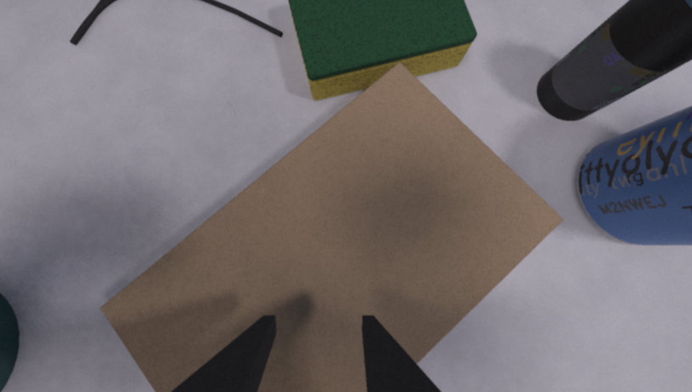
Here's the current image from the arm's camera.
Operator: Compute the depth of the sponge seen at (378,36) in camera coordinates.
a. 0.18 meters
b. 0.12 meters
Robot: a. 0.18 meters
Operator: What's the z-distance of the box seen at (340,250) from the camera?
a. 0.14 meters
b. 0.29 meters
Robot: a. 0.14 meters
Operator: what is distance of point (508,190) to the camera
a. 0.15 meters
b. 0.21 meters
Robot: a. 0.15 meters
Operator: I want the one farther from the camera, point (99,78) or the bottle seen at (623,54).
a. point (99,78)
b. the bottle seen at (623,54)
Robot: a. point (99,78)
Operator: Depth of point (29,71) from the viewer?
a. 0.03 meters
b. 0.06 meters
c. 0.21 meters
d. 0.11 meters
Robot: c. 0.21 meters
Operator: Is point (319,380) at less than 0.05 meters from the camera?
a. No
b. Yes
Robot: a. No
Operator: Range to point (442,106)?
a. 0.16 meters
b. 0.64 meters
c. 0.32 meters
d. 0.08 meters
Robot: a. 0.16 meters
